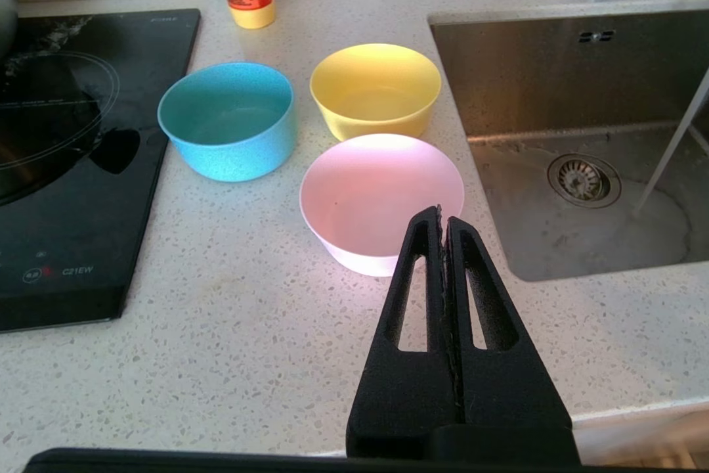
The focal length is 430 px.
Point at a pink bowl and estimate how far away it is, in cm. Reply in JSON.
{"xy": [371, 191], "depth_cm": 37.0}
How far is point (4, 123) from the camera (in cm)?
41.2
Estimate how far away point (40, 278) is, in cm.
32.1
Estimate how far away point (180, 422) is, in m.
0.268
